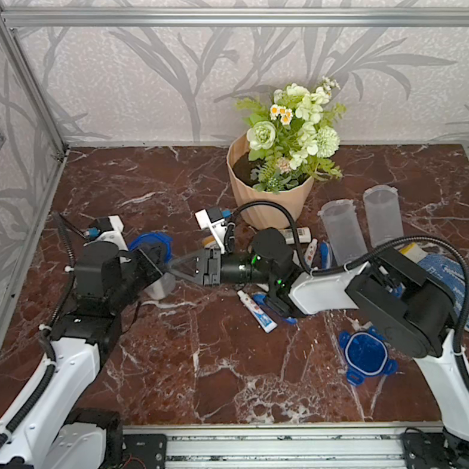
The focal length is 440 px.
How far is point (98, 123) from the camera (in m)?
1.220
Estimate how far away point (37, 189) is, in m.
1.168
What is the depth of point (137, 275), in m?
0.734
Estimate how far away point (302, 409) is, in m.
0.807
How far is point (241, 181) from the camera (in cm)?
91.3
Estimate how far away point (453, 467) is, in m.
0.729
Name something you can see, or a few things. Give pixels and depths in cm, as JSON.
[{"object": "blue cup lid", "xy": [366, 352], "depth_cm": 86.5}, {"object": "aluminium front rail", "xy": [186, 460], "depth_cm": 76.1}, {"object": "green white artificial flowers", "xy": [291, 141], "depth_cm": 85.9}, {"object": "small white toothpaste tube", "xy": [269, 326], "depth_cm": 90.0}]
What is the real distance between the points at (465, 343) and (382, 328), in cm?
42.7
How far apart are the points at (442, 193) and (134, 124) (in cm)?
84.2
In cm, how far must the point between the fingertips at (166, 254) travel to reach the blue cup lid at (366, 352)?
43.7
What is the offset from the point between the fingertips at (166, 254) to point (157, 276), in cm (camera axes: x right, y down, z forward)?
0.6, 2.0, -10.8
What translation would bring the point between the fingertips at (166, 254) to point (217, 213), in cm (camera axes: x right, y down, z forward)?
10.2, -8.2, -3.0
